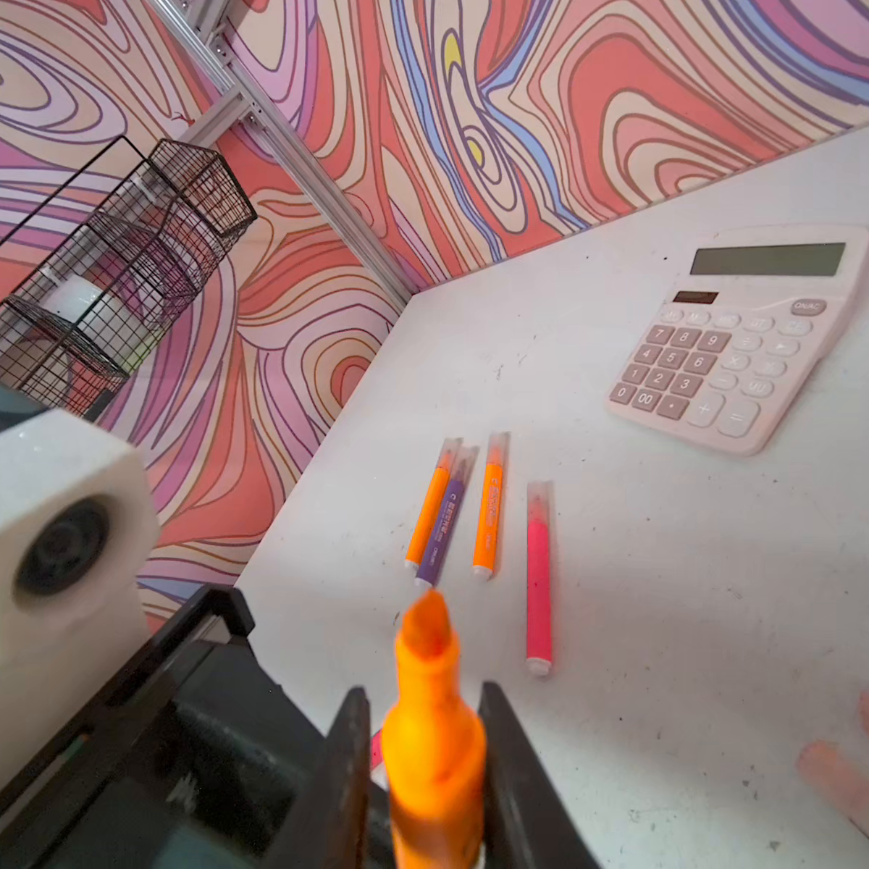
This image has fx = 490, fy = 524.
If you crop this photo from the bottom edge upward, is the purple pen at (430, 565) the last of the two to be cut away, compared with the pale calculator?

no

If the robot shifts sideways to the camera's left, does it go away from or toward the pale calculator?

away from

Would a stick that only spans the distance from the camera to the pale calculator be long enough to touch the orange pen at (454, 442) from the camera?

no

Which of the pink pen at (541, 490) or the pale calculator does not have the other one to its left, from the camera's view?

the pink pen

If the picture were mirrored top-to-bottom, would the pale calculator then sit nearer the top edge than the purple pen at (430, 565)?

no

